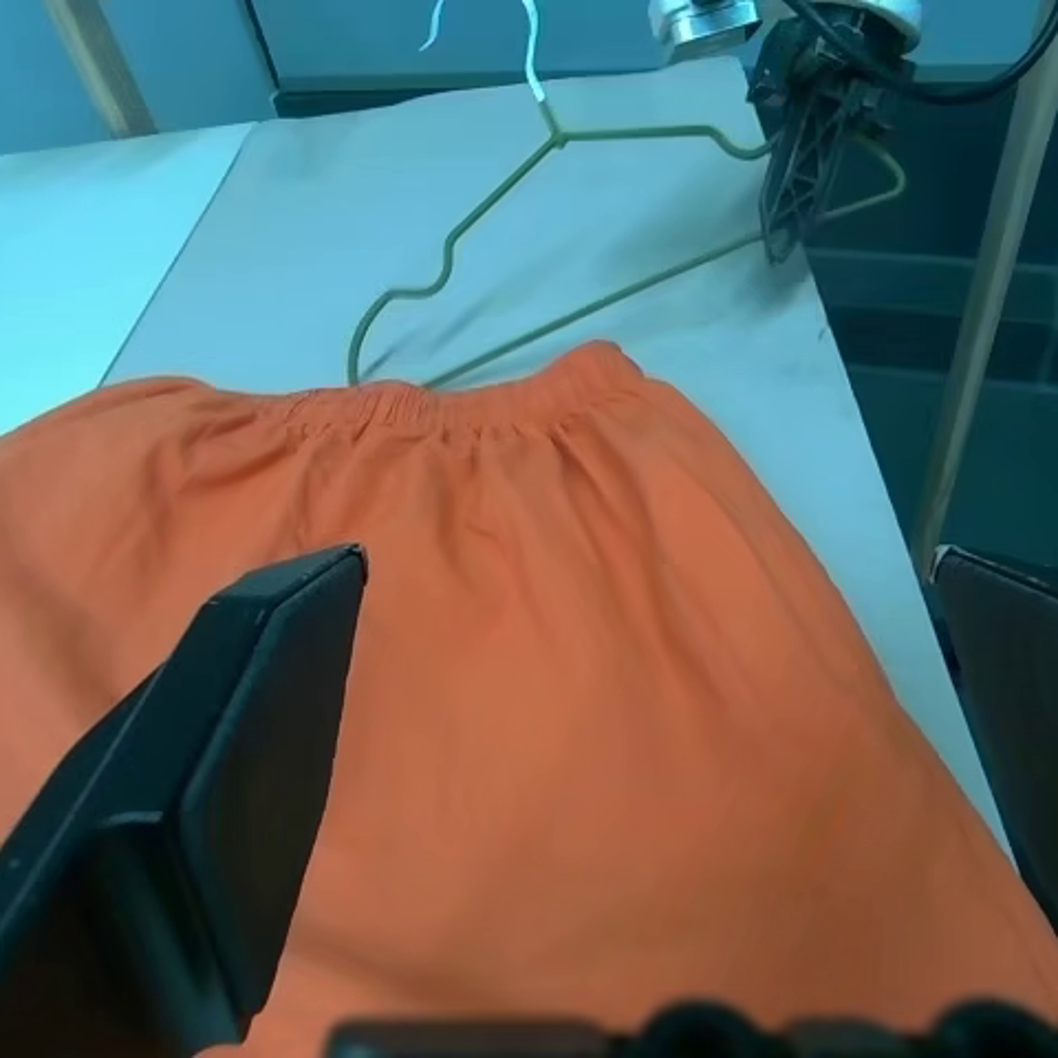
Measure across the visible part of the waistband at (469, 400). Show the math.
Physical size: about 15.4 cm
Edge pixels: (306, 428), (639, 371)
Apparent size = sqrt((639 - 306)^2 + (428 - 371)^2) = 338 px
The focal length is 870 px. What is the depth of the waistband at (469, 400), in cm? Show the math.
Distance from the camera = focal length * physical size / apparent size = 870 * 15.4 / 338 = 39.6 cm
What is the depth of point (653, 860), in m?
0.248
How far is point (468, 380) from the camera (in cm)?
43.6
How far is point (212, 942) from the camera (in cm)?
6.6
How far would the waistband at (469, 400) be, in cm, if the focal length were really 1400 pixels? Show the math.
Distance from the camera = focal length * physical size / apparent size = 1400 * 15.4 / 338 = 63.8 cm
